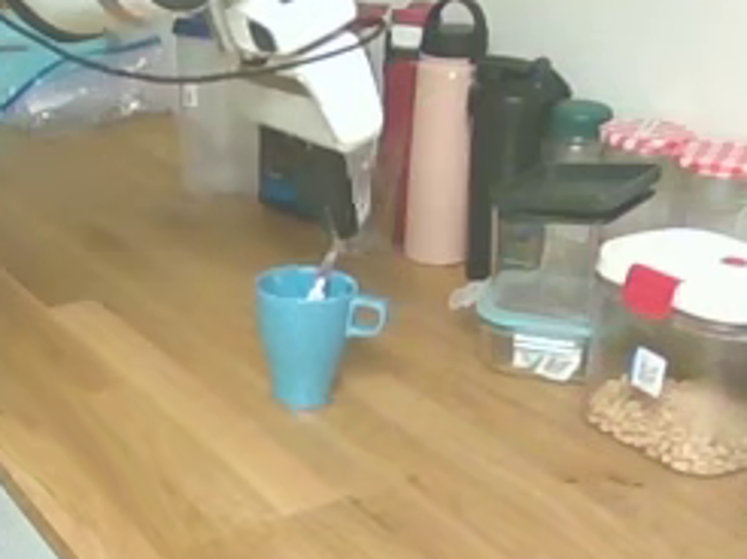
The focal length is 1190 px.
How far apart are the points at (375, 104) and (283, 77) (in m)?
0.084
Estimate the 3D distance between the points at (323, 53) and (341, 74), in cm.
1.9
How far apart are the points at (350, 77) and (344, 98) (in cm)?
1.5
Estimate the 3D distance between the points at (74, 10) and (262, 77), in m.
0.171
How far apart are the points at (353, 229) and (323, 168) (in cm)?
6.5
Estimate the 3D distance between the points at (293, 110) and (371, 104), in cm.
7.9
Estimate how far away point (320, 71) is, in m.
0.824
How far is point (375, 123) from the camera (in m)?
0.845
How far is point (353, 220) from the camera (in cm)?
96.6
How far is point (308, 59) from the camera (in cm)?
82.4
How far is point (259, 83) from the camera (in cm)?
93.6
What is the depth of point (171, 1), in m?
0.779
